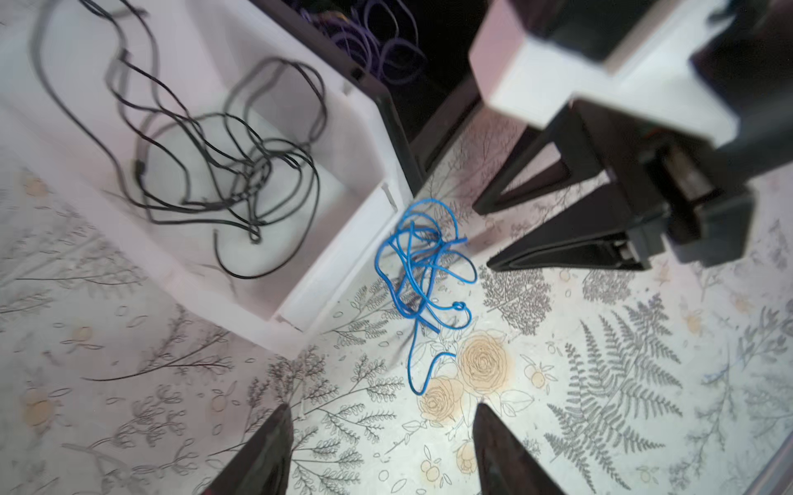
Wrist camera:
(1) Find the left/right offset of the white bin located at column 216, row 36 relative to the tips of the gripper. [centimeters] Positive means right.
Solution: -9.6
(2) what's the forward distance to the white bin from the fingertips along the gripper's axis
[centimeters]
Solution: 13.9
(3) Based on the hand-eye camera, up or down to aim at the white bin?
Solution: up
